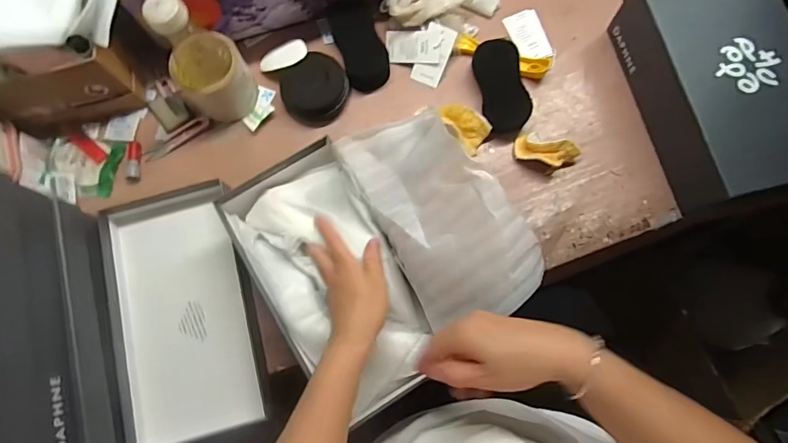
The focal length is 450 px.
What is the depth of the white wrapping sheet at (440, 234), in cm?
47.8
